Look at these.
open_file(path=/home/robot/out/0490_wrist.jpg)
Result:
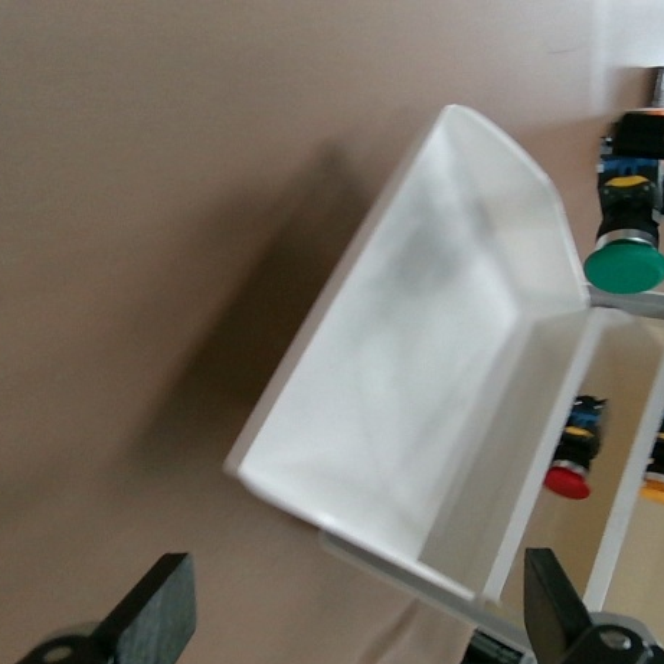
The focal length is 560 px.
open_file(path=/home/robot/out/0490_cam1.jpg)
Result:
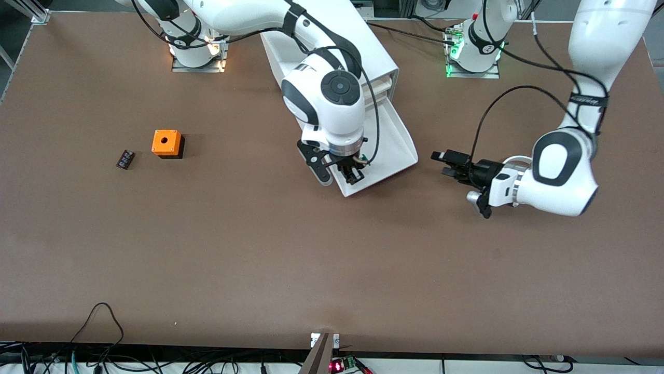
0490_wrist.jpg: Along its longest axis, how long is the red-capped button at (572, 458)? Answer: 81mm end to end.
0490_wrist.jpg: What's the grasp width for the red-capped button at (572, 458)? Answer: My estimate is 29mm.
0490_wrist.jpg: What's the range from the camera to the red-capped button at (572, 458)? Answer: It's 421mm away.
